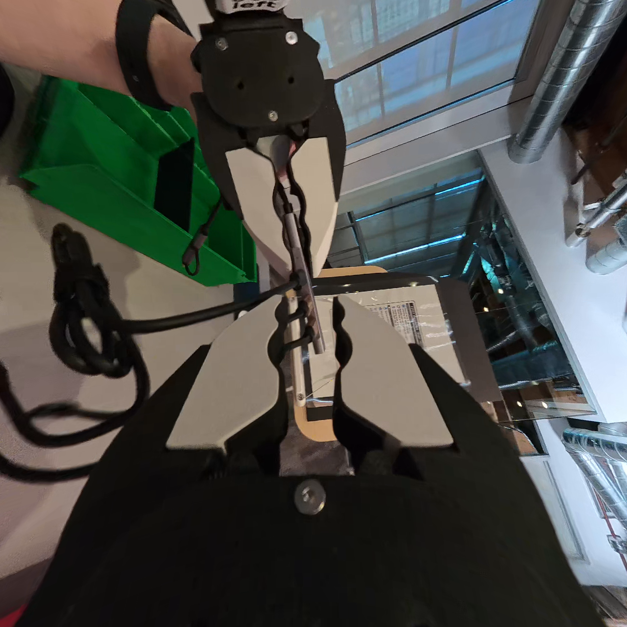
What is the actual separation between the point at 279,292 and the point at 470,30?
3.622 metres

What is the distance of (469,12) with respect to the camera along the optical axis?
2.227 metres

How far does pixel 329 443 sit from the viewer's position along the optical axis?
3329 millimetres

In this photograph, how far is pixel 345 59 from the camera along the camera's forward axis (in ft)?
7.976

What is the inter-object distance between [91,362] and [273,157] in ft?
0.553

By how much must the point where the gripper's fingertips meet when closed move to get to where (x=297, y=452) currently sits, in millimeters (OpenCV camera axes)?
(-140, 1243, 2200)

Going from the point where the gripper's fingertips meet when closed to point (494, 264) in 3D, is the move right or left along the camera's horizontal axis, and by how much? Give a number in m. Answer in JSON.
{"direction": "right", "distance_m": 2.706}

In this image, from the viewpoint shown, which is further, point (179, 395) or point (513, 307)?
point (513, 307)

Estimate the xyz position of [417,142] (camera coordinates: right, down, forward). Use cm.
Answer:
(124.9, -204.9, 315.9)

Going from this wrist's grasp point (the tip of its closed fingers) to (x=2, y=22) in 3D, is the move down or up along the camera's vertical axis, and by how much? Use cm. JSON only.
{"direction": "up", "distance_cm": 19.2}

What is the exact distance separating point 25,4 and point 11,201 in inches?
6.37

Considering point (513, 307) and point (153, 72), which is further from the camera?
point (513, 307)

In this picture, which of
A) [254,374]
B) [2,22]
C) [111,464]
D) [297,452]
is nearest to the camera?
[111,464]

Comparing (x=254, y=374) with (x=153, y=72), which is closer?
(x=254, y=374)

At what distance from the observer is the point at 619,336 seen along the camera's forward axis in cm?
214.9

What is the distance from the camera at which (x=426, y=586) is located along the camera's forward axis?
1.57 inches

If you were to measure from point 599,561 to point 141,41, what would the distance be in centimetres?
480.4

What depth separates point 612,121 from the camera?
8.325 feet

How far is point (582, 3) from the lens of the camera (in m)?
1.741

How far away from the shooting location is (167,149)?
0.431 m

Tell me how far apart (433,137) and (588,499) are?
4.388 meters

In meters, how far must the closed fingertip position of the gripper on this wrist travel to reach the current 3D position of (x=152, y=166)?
0.456

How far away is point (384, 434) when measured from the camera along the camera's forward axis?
2.57 inches

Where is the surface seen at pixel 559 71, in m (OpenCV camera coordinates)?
(1.918, -1.893, 2.054)

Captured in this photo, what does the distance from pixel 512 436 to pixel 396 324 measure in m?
3.923

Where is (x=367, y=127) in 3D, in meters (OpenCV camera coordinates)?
(0.628, -2.160, 3.055)

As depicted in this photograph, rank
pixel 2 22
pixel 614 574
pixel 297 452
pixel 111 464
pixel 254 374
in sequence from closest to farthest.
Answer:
pixel 111 464 → pixel 254 374 → pixel 2 22 → pixel 297 452 → pixel 614 574
